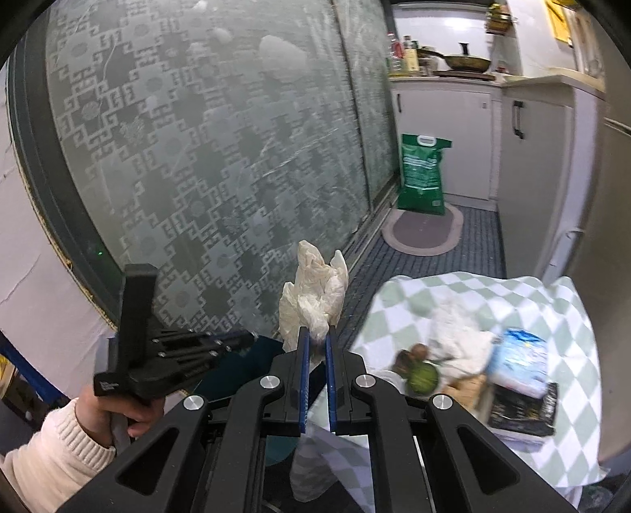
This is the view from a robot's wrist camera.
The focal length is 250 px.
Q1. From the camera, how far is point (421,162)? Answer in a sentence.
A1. Measured from the camera, point (421,162) is 1.144 m away.

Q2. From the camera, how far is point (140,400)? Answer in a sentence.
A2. Measured from the camera, point (140,400) is 0.148 m away.

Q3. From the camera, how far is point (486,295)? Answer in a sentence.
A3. Measured from the camera, point (486,295) is 0.230 m away.

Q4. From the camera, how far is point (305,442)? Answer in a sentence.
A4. Measured from the camera, point (305,442) is 0.179 m away.

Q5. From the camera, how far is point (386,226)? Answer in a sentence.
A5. Measured from the camera, point (386,226) is 1.187 m away.

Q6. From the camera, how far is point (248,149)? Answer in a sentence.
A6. Measured from the camera, point (248,149) is 0.459 m away.

